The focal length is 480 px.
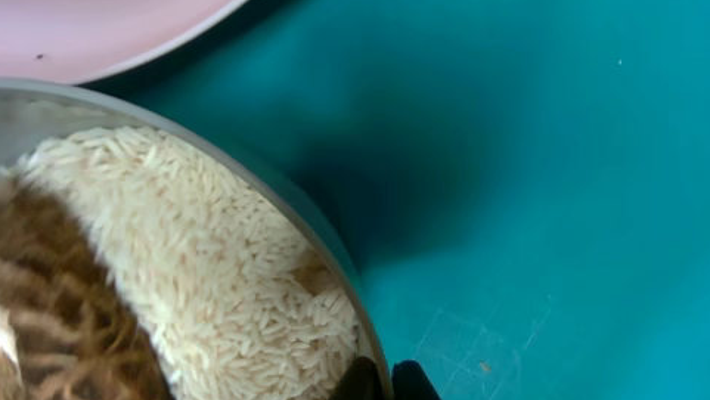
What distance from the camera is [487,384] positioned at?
0.426 feet

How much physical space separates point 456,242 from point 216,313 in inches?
2.49

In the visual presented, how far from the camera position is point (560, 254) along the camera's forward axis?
11.9 centimetres

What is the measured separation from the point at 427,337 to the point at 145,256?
2.97 inches

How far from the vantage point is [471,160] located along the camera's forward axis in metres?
0.12

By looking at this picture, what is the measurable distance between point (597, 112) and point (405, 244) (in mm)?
56

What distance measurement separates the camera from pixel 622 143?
0.11m

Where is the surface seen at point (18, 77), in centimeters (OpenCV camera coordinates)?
(-7.7, -2.8, 11.5)

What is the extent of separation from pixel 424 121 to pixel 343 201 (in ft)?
0.09

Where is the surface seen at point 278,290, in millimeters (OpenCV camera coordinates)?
(-19, 22, 119)

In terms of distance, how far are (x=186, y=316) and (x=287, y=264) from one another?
3.0cm

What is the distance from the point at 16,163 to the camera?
0.12 meters

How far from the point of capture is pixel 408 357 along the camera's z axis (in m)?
0.13

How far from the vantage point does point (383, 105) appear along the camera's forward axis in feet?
0.38

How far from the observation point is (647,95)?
10.7 cm

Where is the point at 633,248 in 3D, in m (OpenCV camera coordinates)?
(0.071, 0.012, 0.116)

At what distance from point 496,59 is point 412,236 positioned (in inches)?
1.86

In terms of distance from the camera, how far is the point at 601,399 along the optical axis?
12.7 cm
